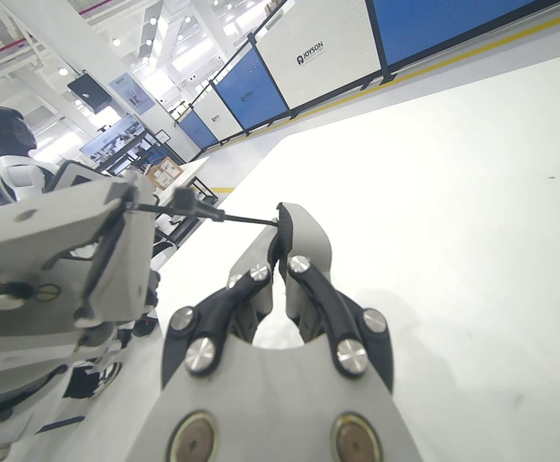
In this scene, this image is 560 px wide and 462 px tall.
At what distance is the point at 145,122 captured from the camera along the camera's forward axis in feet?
13.729

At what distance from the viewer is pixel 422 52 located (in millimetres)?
1721

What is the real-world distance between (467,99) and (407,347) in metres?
0.349

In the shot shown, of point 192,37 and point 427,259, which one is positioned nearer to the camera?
point 427,259

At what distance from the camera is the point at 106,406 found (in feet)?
4.172

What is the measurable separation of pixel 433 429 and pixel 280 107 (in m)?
3.314

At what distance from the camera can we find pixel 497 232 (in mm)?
168

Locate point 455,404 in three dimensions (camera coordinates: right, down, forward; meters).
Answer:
(0.105, 0.114, 0.120)

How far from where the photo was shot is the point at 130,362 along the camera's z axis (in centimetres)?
143.4

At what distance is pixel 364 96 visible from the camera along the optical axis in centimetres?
200.2

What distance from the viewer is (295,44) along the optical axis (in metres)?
2.158

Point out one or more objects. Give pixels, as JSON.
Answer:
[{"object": "black zip tie", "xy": [245, 220]}]

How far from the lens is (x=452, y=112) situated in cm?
28.6

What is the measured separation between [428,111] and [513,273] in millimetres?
281

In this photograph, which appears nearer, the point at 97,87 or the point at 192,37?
the point at 97,87

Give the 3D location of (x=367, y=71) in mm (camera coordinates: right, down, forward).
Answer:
(867, -1526, 2037)

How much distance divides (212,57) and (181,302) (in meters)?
6.485

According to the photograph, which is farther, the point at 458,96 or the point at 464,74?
the point at 464,74
